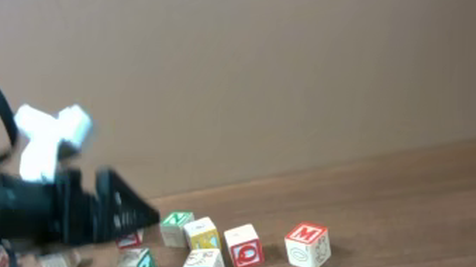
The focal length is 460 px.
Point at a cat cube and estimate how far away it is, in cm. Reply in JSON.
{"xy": [309, 248], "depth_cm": 41.8}
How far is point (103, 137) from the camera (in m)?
0.622
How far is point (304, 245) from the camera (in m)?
0.421
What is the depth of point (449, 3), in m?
0.540
